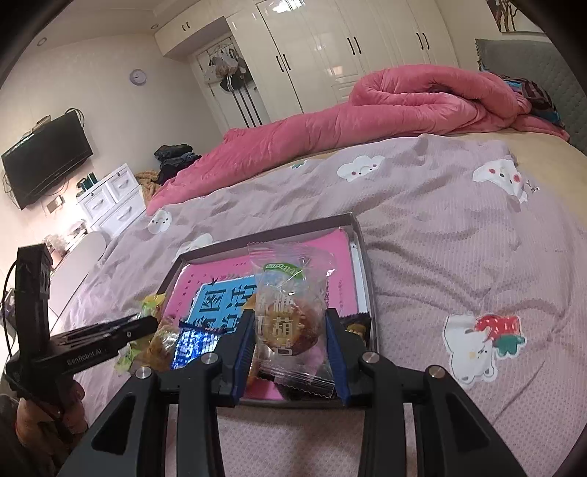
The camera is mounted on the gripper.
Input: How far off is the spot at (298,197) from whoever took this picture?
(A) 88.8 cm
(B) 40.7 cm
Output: (B)
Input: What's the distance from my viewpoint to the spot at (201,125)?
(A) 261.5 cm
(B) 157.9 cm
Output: (A)
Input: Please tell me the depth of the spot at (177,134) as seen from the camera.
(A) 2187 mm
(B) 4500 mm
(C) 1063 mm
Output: (A)
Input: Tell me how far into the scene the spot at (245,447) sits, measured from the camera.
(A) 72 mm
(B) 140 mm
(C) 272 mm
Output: (B)
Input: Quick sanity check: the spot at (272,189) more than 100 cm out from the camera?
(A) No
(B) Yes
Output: (A)
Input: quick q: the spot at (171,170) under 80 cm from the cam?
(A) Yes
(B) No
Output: (B)
